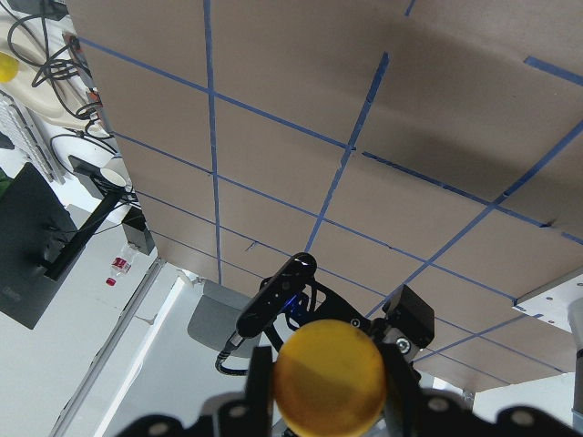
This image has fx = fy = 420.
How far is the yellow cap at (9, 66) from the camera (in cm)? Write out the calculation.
Actual size ≈ 5.8 cm
Endpoints: (9, 55), (9, 81)
Apparent size = 81 - 55 = 26 px
Depth = focal length · actual size / apparent size = 420 · 5.8 / 26 = 93.7 cm
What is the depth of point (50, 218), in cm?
123.1
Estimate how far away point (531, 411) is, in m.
0.104
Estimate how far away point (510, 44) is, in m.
0.440
